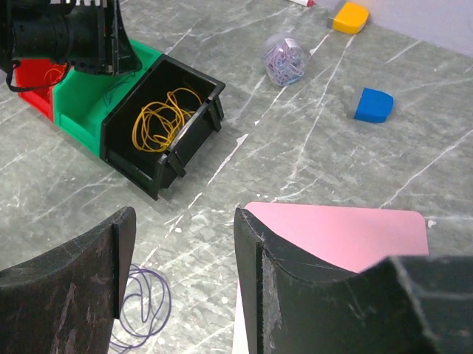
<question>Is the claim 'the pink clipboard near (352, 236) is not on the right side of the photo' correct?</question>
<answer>no</answer>
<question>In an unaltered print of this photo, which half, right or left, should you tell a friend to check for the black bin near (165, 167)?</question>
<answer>left</answer>
